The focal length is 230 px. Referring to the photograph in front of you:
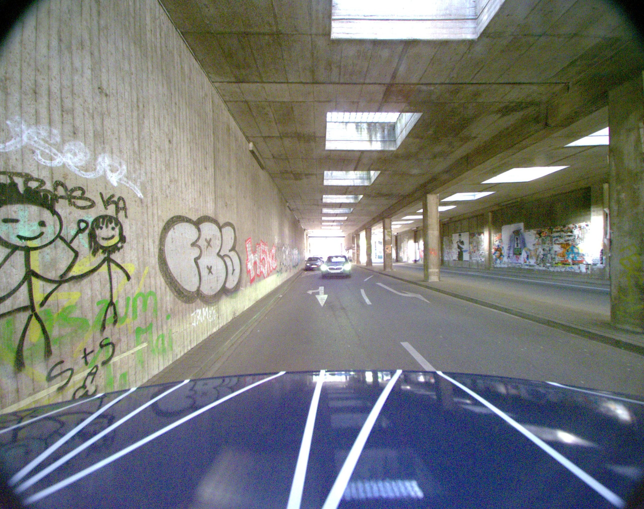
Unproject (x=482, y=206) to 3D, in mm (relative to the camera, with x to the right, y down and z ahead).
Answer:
(11759, -3760, 16722)

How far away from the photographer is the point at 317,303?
313 inches

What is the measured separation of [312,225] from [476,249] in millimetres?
15969

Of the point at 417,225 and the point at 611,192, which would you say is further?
the point at 417,225

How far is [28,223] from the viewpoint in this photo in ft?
5.48

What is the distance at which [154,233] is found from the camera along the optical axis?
2.91m

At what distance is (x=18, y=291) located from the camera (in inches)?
63.0

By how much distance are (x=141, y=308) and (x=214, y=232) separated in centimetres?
222

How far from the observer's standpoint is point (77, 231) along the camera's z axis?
1993 mm

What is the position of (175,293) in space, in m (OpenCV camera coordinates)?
(-2.15, 0.53, 3.29)

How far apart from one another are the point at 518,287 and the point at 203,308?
12296mm

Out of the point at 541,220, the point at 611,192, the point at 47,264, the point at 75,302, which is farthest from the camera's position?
the point at 541,220

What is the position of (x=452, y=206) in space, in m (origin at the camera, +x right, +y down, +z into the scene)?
(9.29, -3.62, 16.26)

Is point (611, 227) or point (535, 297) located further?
point (535, 297)

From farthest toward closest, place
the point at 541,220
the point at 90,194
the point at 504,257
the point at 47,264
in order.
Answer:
the point at 504,257 → the point at 541,220 → the point at 90,194 → the point at 47,264

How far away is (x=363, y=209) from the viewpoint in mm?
16363

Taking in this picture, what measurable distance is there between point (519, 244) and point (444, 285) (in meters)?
9.74

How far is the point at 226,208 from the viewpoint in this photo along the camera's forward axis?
17.1ft

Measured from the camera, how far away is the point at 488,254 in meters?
17.8

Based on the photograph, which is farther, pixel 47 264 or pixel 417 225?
pixel 417 225

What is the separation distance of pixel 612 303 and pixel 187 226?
721 centimetres

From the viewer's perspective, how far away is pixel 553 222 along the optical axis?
1299 cm

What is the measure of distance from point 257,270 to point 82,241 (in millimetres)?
5495
